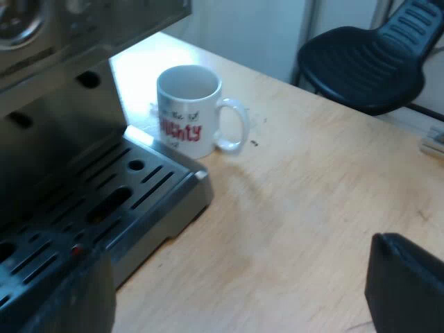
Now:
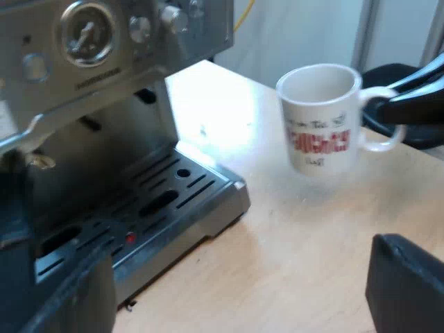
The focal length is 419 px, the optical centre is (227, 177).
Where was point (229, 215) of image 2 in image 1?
[193, 210]
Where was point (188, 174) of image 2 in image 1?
[141, 166]
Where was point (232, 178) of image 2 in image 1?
[192, 168]
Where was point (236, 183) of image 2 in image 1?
[197, 173]
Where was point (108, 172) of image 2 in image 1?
[44, 170]
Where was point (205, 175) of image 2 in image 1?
[162, 166]
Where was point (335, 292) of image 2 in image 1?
[313, 286]
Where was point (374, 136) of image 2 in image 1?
[334, 109]
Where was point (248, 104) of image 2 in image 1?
hidden
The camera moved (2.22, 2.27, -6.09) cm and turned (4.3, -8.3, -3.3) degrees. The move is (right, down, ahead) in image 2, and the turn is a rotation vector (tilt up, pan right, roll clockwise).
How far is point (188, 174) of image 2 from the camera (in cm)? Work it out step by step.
In image 1: (141, 166)
Lens distortion: small
Without the rotation = (141, 166) rotated by (-4.3, 8.3, 3.3) degrees = (203, 194)
Shift in y = 194 - 174 = 20 px
Pixels from centre = 194 - 177 = 17 px
Depth = (focal length · move down - pixels from centre · move ahead) / shift = (419 · 2.27 - 17 · (-6.09)) / 20 = (951.13 - (-103.53)) / 20 = 1054.66 / 20 = 52.7 cm
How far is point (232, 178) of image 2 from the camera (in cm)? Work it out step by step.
In image 1: (192, 168)
Lens distortion: small
Without the rotation = (192, 168) rotated by (-4.3, 8.3, 3.3) degrees = (252, 199)
Shift in y = 199 - 178 = 21 px
Pixels from centre = 199 - 177 = 22 px
Depth = (focal length · move down - pixels from centre · move ahead) / shift = (419 · 2.27 - 22 · (-6.09)) / 21 = (951.13 - (-133.98)) / 21 = 1085.11 / 21 = 51.7 cm
